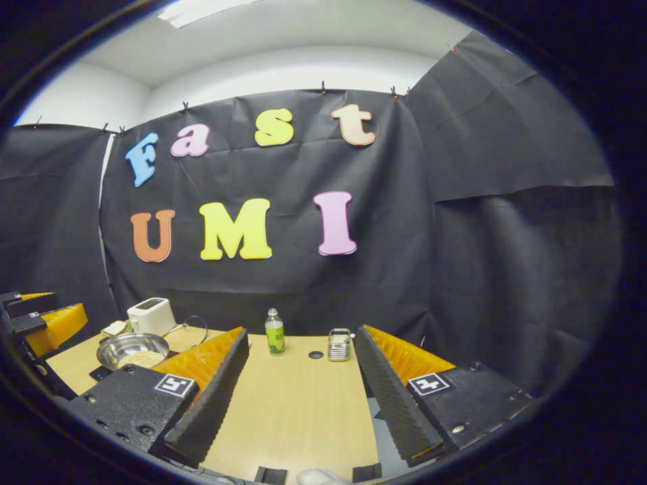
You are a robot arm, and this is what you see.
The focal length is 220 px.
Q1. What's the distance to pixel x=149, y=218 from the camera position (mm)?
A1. 864 millimetres.

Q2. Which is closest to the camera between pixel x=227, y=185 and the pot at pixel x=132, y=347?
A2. The pot at pixel x=132, y=347.

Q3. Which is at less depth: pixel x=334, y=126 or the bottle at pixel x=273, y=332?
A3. The bottle at pixel x=273, y=332.

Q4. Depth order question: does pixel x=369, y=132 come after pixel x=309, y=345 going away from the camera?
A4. Yes.

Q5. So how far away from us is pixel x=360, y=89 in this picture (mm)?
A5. 939 millimetres.

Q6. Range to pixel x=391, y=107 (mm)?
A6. 910 millimetres.

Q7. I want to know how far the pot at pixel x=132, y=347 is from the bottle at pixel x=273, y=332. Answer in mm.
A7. 566 millimetres.

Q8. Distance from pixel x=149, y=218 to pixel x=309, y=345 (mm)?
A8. 1070 millimetres.

